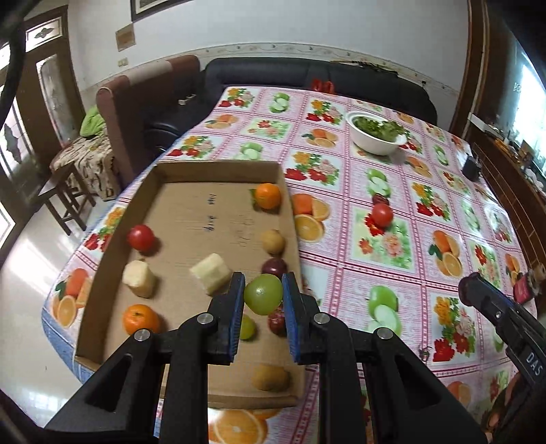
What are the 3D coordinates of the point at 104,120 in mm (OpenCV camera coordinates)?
(-992, -652, 920)

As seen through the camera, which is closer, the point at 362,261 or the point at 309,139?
the point at 362,261

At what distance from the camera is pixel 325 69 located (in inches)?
44.87

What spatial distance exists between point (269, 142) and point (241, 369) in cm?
39.3

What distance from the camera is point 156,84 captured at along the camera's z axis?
107.6 cm

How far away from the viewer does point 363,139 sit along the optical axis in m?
0.373

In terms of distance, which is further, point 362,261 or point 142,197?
point 142,197

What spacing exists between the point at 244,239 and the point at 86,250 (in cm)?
24.1

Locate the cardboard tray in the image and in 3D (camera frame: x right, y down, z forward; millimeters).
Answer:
[164,178], at (-163, -76, 316)

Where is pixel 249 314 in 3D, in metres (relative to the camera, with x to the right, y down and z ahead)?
(-0.013, 0.086, 0.190)

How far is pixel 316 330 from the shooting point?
72 millimetres

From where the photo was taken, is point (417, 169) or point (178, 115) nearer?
point (417, 169)

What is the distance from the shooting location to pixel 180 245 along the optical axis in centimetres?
24.0

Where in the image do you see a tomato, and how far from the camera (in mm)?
(141, 236), 216 mm

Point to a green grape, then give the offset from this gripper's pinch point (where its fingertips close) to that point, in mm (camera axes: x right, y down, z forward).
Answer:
(263,299), offset (0, 6, -21)

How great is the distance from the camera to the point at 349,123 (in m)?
0.377

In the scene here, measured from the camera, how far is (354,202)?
0.998ft

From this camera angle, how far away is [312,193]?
31.4 centimetres

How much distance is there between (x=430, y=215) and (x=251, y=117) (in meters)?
0.462

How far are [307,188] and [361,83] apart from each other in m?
1.361
